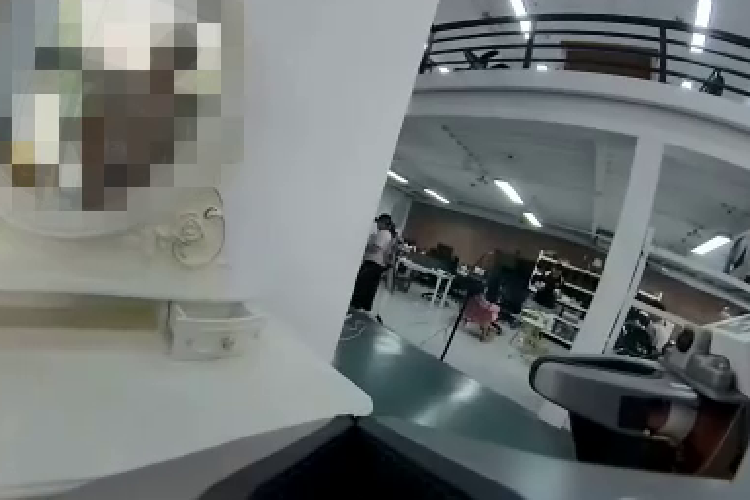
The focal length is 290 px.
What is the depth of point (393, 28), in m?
0.788
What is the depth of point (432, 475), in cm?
6.3
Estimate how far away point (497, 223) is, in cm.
504.2
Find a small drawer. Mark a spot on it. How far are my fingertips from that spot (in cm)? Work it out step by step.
Where the fingertips would meet: at (370, 414), depth: about 11.0 cm
Small drawer: at (209, 333), depth: about 46.3 cm
Ahead = object depth - fingertip depth = 46.3 - 11.0 = 35.3 cm
Right of the fingertips: about -24.3 cm
Down from the fingertips: about 3.8 cm
Total distance = sqrt(ahead^2 + right^2 + down^2) = sqrt(35.3^2 + (-24.3)^2 + 3.8^2) = 43.0 cm
